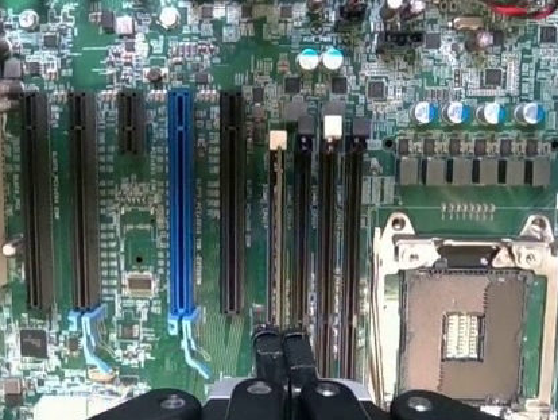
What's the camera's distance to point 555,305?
Roughly 22.7 cm.
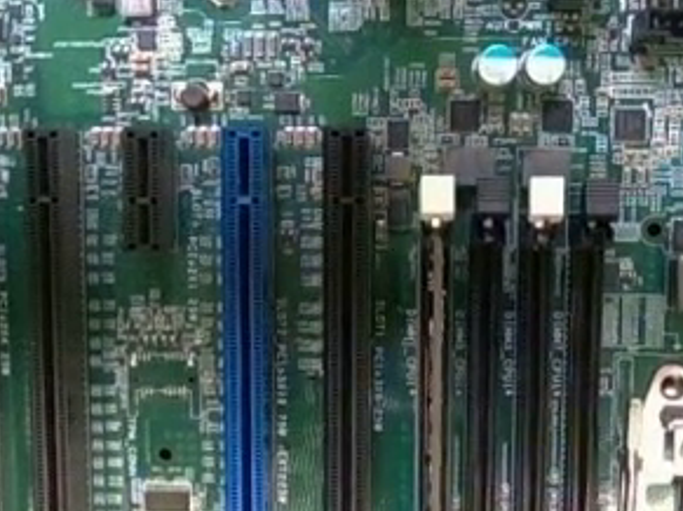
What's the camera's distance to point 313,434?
Roughly 19.7 cm.
